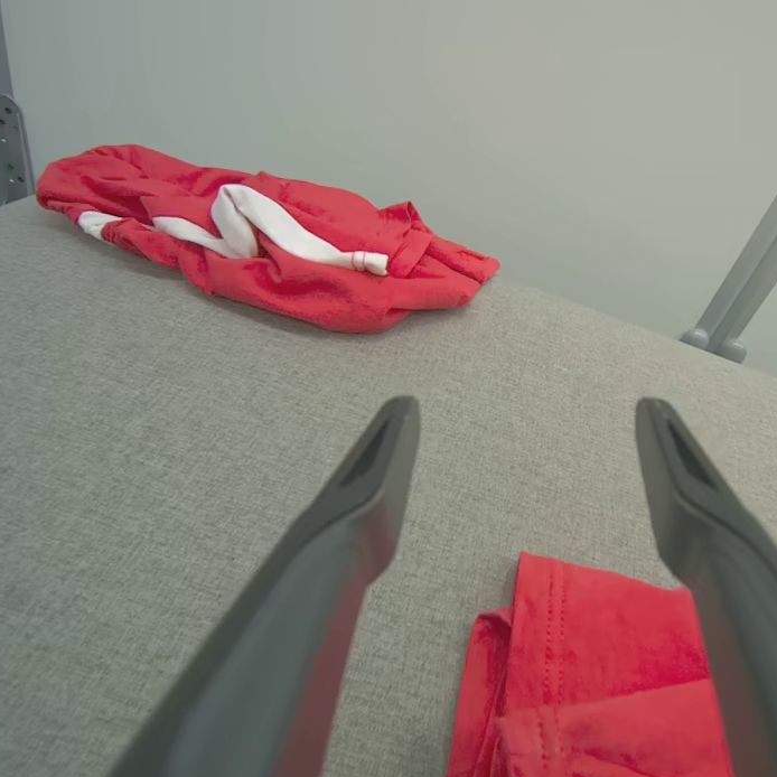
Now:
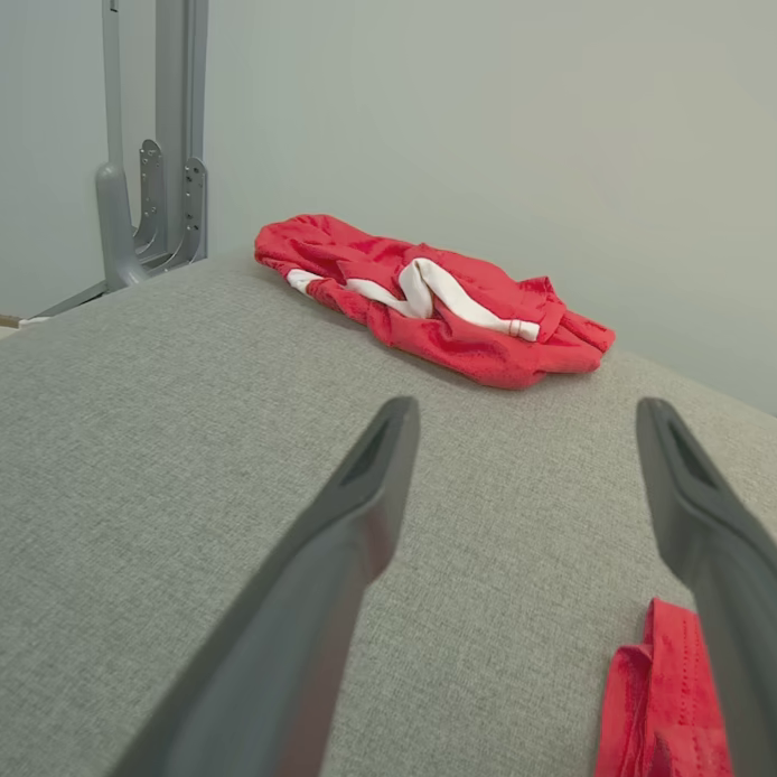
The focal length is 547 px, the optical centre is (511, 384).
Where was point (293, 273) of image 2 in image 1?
[86, 216]
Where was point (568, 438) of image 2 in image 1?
[432, 381]
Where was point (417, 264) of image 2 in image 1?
[227, 192]
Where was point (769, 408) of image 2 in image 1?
[668, 329]
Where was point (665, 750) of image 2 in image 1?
[504, 744]
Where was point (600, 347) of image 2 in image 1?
[477, 278]
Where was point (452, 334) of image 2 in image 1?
[283, 273]
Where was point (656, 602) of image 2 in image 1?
[524, 556]
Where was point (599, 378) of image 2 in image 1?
[474, 312]
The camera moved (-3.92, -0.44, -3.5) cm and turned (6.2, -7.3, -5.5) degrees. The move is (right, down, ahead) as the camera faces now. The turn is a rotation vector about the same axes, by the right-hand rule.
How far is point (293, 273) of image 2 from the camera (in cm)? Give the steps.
Match in image 1: (86, 216)
Lens distortion: too large to triangulate
Depth by eye ≈ 35.6 cm
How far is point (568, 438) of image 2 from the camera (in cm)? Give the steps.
Match in image 1: (432, 381)
Lens distortion: small
Without the rotation = (432, 381) rotated by (-6.2, 7.3, 5.5) degrees = (500, 436)
Shift in x = 500 − 568 = -68 px
Pixels from centre = 500 − 511 = -11 px
Depth = (focal length × move right − pixels from centre × move ahead) ÷ shift = (547 × (-3.92) − (-11) × (-3.5)) ÷ (-68) = (-2144.24 − 38.5) ÷ (-68) = -2182.74 ÷ (-68) = 32.1 cm
